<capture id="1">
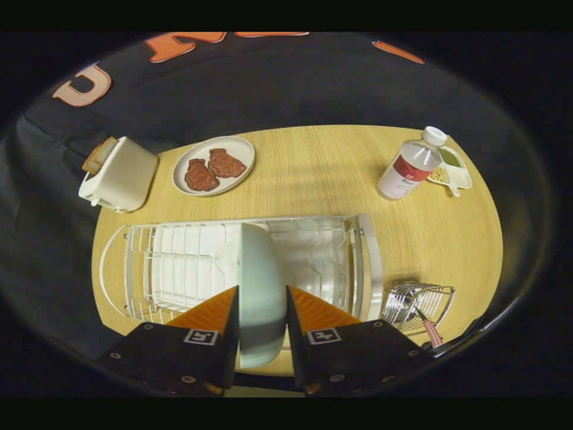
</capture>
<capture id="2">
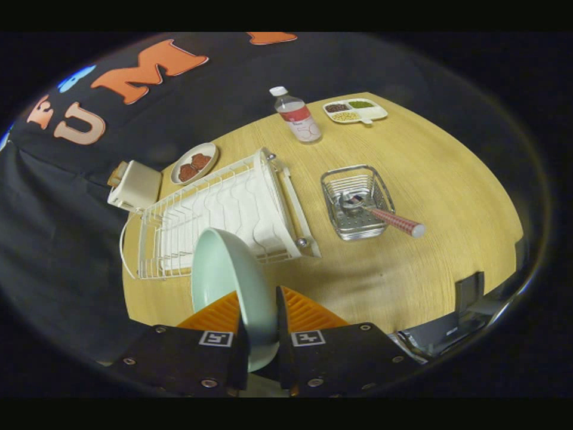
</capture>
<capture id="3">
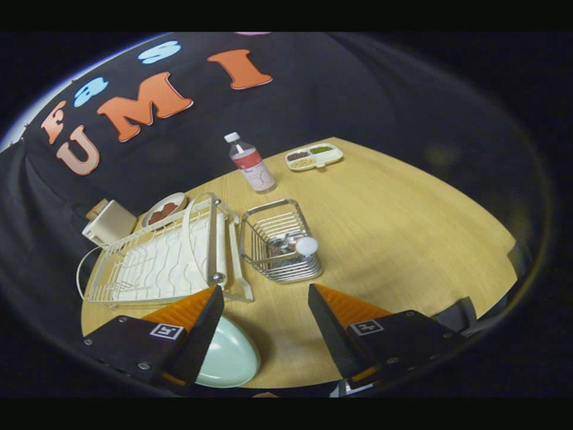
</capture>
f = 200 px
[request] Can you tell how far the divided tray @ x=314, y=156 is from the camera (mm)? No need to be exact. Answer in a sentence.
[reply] It's about 493mm away.
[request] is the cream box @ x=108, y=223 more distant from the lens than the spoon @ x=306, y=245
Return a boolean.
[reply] true
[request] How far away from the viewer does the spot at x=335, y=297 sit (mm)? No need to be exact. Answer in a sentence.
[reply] I'd estimate 118mm.
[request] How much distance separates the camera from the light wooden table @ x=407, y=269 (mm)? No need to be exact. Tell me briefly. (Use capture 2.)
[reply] About 261mm.
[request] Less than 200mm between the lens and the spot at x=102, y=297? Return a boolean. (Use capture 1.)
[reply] false
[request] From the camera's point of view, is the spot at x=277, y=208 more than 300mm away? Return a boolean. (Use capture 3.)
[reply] true
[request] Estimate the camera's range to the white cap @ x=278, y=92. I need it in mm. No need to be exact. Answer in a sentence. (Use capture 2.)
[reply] The camera is 280mm from the white cap @ x=278, y=92.
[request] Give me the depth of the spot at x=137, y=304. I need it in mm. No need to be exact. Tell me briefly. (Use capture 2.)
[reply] 432mm, roughly.
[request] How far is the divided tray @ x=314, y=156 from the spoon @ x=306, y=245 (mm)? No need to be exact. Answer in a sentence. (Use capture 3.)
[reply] It comes to 359mm.
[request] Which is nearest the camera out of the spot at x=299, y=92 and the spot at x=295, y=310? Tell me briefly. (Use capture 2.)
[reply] the spot at x=295, y=310
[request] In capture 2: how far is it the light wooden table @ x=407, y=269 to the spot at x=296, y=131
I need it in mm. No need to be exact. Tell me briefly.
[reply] 364mm or so.
